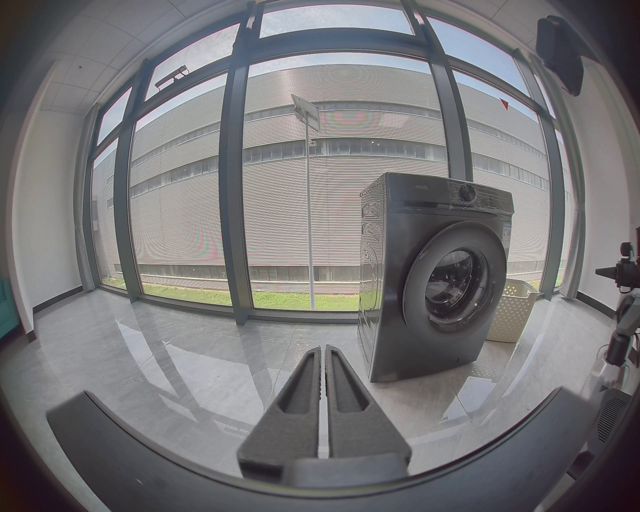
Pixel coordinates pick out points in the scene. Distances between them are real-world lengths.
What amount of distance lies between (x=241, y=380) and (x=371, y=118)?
1689 mm

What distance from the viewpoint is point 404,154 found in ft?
3.172

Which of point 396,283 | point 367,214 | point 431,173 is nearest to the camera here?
point 396,283

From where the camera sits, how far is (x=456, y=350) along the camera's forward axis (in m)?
0.600

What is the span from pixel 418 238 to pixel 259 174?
40.95 inches

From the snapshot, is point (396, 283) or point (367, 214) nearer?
point (396, 283)

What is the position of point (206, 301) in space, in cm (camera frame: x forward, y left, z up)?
(131.5, 97.4, -39.8)

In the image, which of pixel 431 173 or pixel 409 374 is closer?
pixel 409 374

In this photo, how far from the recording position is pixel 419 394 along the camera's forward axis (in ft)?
1.832

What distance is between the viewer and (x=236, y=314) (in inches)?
44.17

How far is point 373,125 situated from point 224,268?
147.3 cm

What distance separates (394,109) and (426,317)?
4.191 ft

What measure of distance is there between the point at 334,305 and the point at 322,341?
0.293 metres

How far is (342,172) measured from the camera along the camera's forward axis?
102.5 centimetres

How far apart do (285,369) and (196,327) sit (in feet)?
2.604

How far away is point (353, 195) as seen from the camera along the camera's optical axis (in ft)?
3.438

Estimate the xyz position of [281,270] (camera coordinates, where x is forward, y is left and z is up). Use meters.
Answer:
(1.192, 0.266, -0.102)

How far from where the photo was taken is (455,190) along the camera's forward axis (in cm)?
46.3

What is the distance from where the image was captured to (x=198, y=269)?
125.9cm

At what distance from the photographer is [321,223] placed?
3.616ft

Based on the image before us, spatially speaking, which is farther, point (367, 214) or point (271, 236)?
point (271, 236)

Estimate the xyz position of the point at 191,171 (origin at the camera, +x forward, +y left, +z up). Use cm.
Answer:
(109.4, 101.1, 66.3)

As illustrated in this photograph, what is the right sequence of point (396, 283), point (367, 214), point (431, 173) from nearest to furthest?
point (396, 283)
point (367, 214)
point (431, 173)
